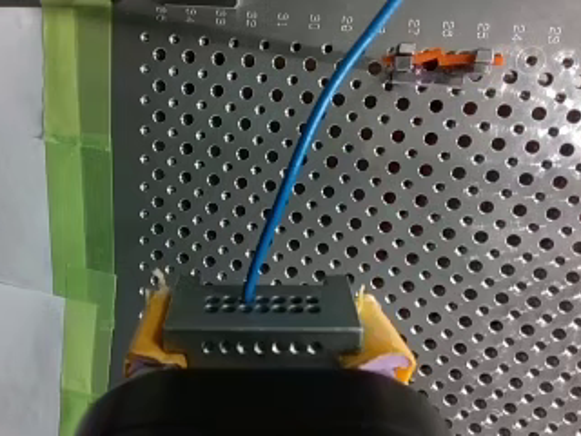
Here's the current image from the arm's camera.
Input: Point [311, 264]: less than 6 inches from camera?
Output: no
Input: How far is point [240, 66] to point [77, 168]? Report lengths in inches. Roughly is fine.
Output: 6
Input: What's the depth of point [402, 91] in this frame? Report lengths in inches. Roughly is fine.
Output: 14
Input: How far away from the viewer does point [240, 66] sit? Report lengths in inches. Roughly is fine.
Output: 14
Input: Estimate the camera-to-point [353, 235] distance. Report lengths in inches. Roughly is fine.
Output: 15
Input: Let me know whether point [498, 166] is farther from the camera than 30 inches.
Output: no
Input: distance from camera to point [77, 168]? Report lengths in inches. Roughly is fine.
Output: 15
